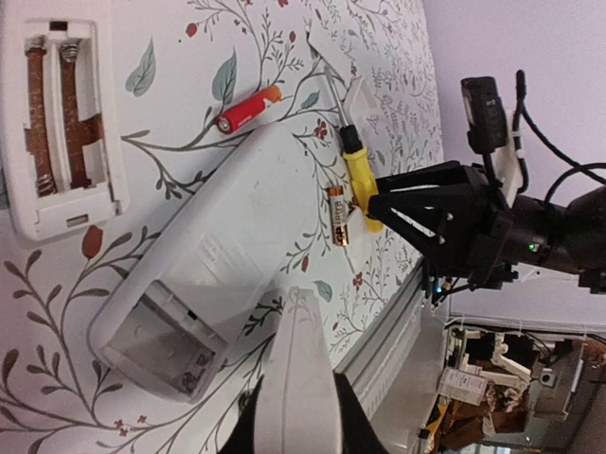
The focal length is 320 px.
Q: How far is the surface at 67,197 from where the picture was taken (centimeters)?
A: 7.2
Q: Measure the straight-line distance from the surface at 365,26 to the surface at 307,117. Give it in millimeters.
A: 168
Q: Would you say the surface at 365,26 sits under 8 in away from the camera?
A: Nope.
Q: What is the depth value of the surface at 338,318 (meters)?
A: 0.245
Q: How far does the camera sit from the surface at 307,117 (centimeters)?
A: 20.2
